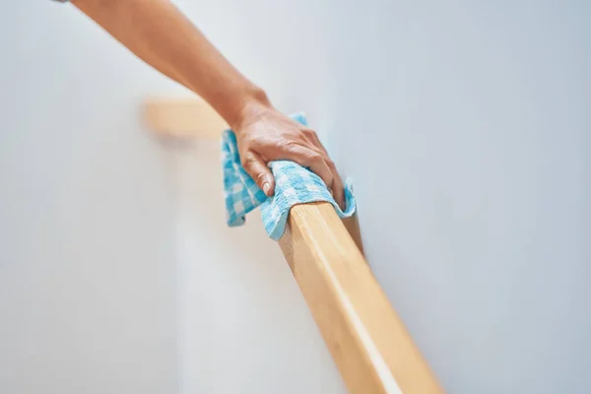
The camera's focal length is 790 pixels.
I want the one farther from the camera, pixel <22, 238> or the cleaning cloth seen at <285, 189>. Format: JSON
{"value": "pixel <22, 238>"}
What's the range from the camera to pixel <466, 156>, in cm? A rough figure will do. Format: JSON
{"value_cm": 85}
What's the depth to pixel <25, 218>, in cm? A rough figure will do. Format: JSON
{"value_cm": 139}
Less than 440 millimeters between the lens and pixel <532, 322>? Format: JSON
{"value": false}
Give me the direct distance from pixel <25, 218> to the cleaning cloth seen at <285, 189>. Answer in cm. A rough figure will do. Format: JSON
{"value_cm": 60}
